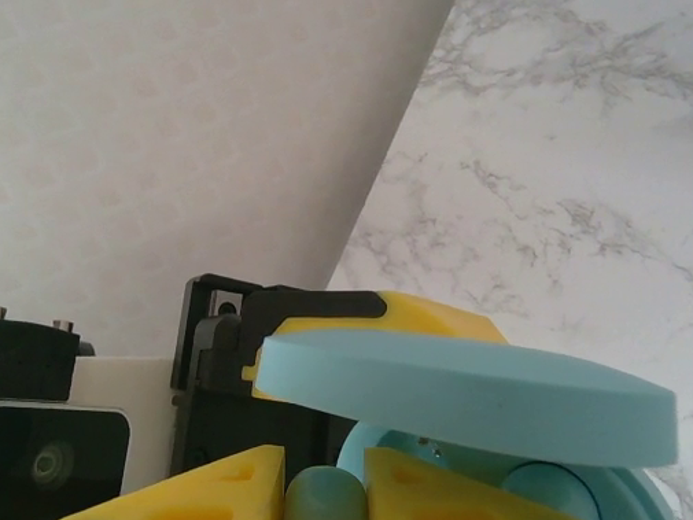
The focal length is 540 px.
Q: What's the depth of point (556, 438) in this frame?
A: approximately 0.055 meters
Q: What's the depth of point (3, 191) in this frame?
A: approximately 0.565 meters
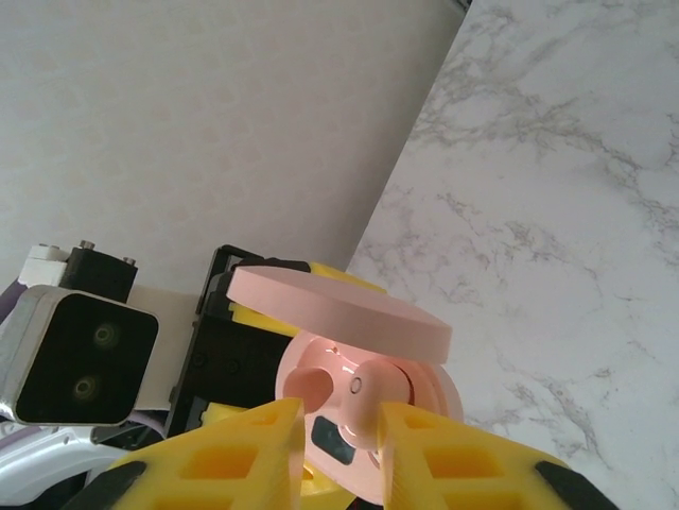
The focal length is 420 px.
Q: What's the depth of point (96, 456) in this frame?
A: approximately 0.316 meters
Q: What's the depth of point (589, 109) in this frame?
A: approximately 0.462 meters
